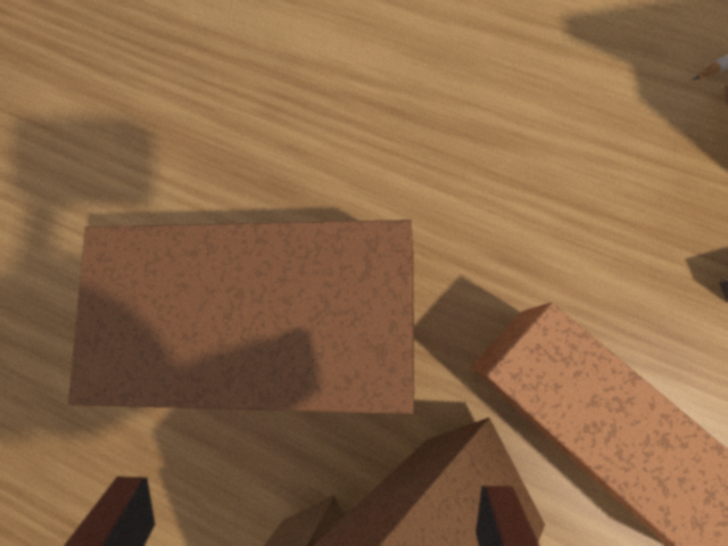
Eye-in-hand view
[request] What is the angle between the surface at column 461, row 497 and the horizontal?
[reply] 62 degrees
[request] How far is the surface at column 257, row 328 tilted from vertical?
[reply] 90 degrees
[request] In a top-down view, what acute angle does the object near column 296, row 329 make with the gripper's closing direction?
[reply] 1 degree
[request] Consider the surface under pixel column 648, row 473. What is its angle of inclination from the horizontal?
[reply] 0 degrees
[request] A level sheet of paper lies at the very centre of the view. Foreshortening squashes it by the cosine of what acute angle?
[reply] 11 degrees
